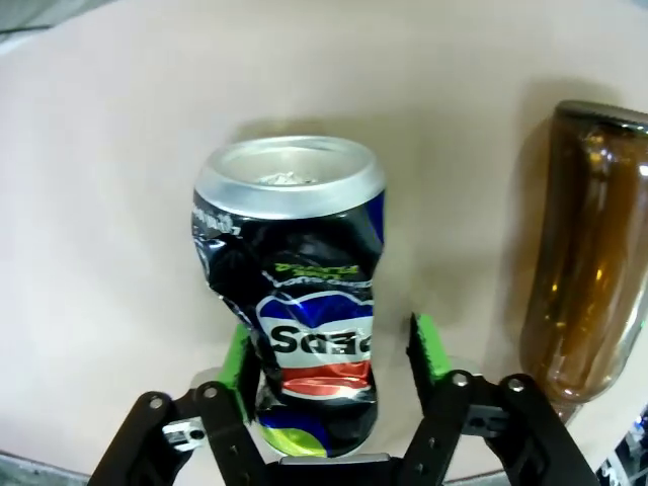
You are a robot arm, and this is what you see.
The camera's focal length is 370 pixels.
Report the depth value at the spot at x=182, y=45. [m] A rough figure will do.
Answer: Around 0.10 metres
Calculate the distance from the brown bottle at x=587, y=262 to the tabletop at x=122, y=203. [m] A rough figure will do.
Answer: Around 0.17 metres
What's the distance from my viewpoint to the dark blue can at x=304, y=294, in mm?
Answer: Around 96 millimetres
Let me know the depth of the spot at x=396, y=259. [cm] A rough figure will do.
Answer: Around 14 centimetres
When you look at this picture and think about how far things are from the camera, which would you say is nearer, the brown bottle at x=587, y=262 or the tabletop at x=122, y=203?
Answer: The brown bottle
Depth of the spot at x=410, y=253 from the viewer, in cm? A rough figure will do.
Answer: Around 14 centimetres
